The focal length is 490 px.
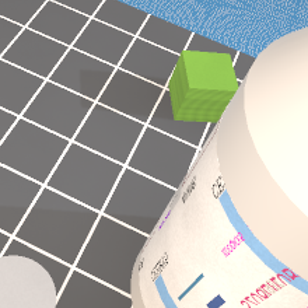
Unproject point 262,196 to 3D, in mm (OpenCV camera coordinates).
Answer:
(22, 9, 106)

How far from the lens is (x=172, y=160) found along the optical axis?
0.795ft

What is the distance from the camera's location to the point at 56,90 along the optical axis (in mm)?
249

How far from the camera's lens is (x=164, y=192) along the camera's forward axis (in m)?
0.23

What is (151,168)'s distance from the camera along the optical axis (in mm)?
236

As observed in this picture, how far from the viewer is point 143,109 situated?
10.07 inches

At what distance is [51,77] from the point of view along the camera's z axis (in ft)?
0.83

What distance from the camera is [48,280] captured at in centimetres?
15.8

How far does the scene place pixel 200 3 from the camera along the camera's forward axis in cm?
181.3

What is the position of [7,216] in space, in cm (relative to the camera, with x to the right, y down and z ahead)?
(-6.3, 2.7, 20.3)
